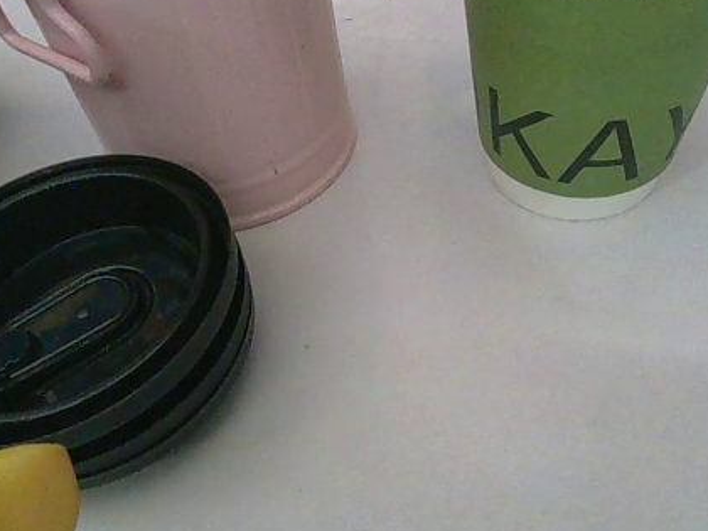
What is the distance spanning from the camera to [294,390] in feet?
0.621

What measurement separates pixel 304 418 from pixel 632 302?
10.1cm

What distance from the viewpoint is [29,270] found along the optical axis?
0.200 metres

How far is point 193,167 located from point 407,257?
73 mm

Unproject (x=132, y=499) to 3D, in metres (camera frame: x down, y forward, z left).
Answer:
(0.060, 0.176, 0.057)

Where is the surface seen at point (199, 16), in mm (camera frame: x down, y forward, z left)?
(-64, 171, 40)

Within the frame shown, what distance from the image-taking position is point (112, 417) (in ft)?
0.488

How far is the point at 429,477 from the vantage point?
16.8 cm

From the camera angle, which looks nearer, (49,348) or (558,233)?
(49,348)

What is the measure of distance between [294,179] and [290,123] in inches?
0.84

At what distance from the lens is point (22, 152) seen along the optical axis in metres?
0.275

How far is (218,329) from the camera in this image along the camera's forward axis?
0.161 meters

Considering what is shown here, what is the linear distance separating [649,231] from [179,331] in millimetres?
147

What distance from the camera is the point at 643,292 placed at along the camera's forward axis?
0.635ft

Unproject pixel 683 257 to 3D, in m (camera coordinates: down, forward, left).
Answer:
(-0.003, 0.199, -0.102)

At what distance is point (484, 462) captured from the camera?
0.553 ft

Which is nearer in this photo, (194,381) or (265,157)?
(194,381)

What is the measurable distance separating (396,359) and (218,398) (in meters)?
0.051

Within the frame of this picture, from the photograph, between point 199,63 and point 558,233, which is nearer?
point 199,63

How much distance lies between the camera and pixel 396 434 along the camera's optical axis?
177mm

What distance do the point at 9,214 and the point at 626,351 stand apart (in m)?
0.179
